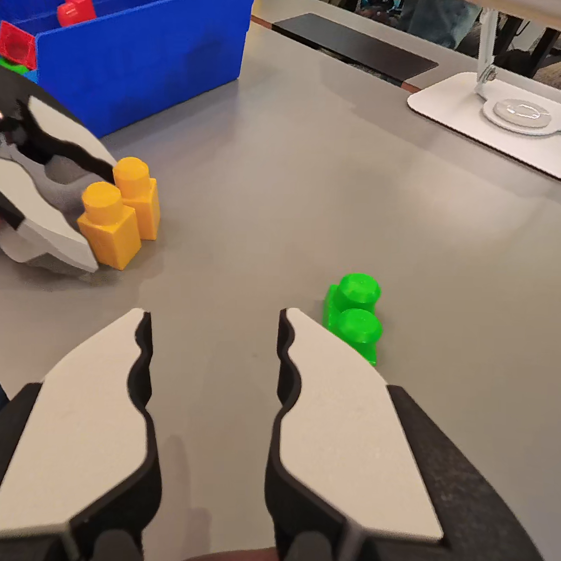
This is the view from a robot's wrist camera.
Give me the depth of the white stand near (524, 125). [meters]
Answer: I'd estimate 0.522 meters.
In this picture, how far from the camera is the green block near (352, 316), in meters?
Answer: 0.241 meters.
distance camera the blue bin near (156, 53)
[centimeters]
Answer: 41.1 centimeters, roughly.
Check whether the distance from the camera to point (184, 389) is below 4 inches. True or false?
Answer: false
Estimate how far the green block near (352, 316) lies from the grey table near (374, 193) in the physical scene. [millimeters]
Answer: Approximately 202 millimeters.
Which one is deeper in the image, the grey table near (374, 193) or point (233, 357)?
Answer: It's the grey table near (374, 193).
